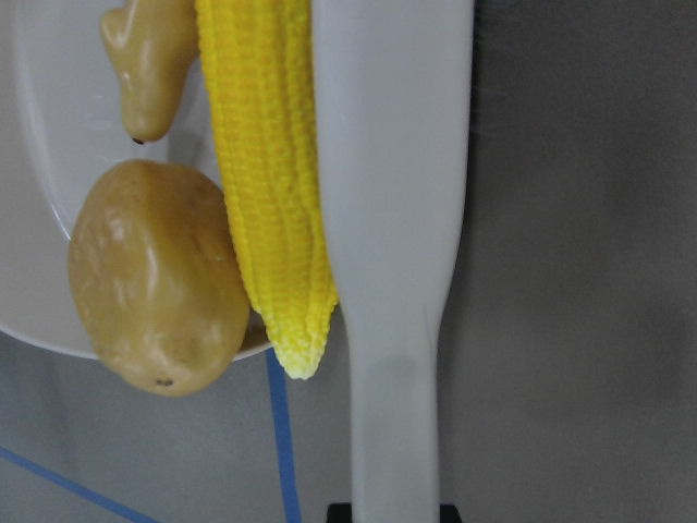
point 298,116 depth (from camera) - 13.9cm
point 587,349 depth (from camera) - 16.4cm
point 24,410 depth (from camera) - 40.0cm
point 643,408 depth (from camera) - 15.9cm
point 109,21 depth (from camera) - 17.5cm
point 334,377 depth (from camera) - 22.4cm
